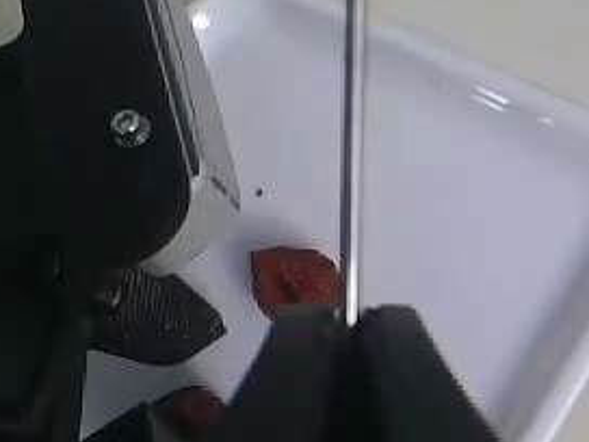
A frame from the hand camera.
<question>What's the camera's distance to the surface at (120, 174)? [millimeters]</question>
<answer>Its depth is about 186 mm.</answer>
<question>how far away is the surface at (156, 96) from the camera in this shot
[millimeters]</question>
<answer>Around 187 mm.</answer>
<question>Looking at this photo, what's the depth of the surface at (224, 382)? [millimeters]</question>
<answer>It's about 326 mm away.</answer>
